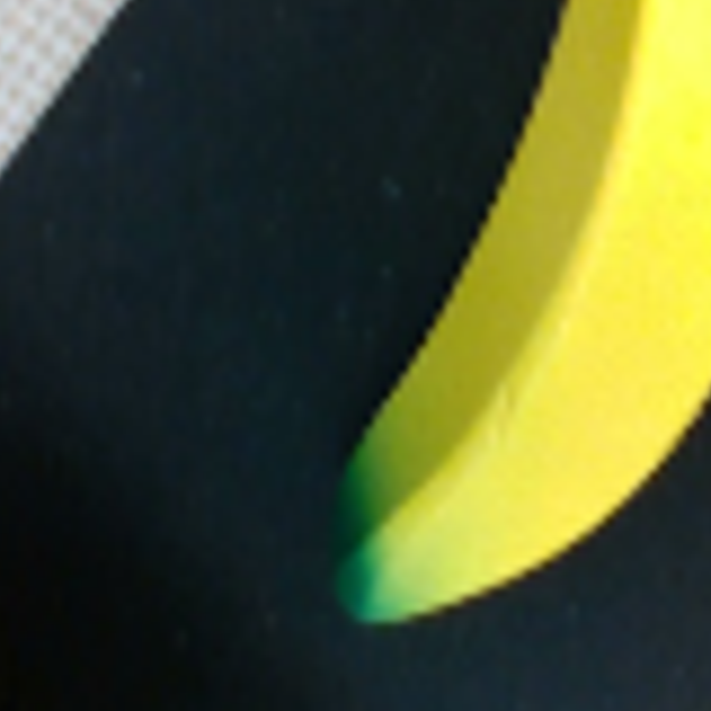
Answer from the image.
(1) How far away from the viewer does pixel x=199, y=599 sit? No need to be exact.
Solution: 0.15 meters
(2) Compare the depth of pixel x=377, y=4 and pixel x=573, y=591; which is closer to the camera?
Solution: Pixel x=377, y=4
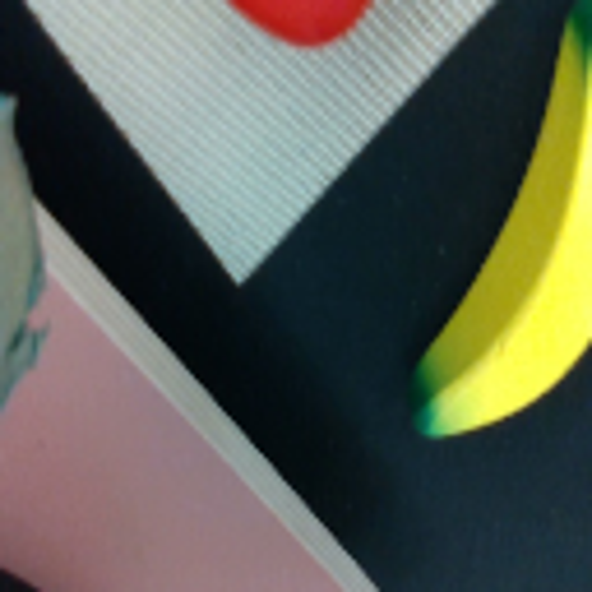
(3) How far away from the viewer does pixel x=423, y=187 sit? No need to be exact.
Solution: 0.15 meters
(4) Compare the depth of pixel x=432, y=367 and pixel x=548, y=159; which is closer to the camera?
Solution: Pixel x=548, y=159
